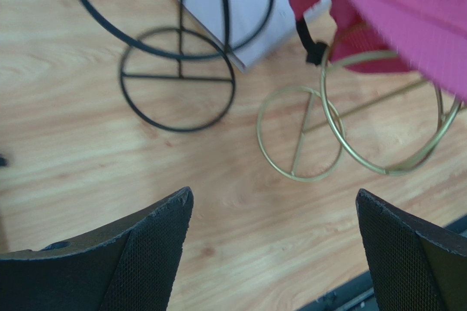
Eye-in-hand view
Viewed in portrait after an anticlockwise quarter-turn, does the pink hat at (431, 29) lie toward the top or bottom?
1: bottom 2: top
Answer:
2
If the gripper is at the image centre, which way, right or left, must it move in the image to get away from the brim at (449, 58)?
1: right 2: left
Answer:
2
